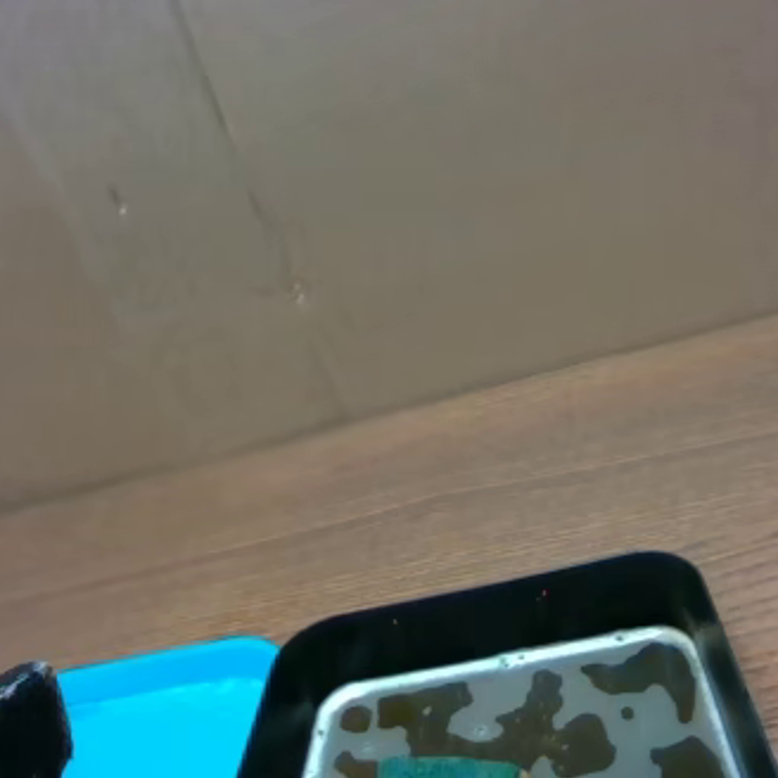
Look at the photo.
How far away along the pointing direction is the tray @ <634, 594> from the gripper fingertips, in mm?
195

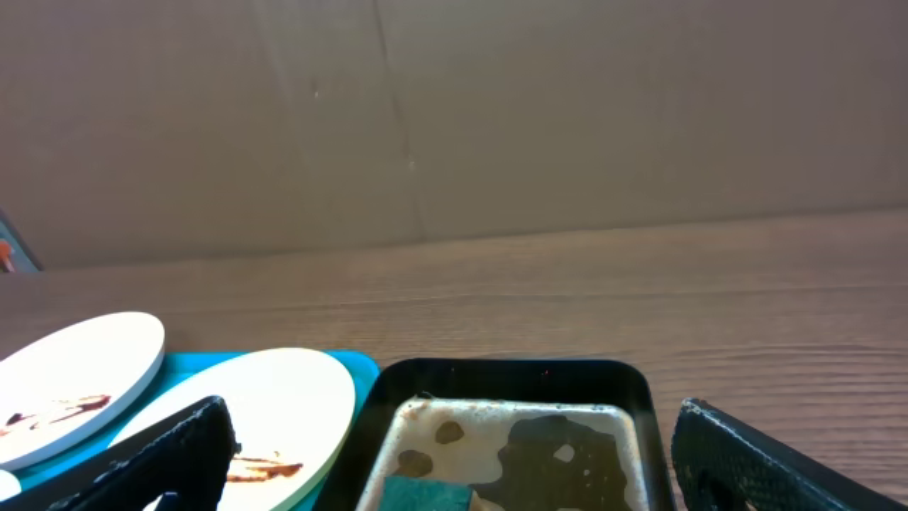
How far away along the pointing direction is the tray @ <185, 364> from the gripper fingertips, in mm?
289

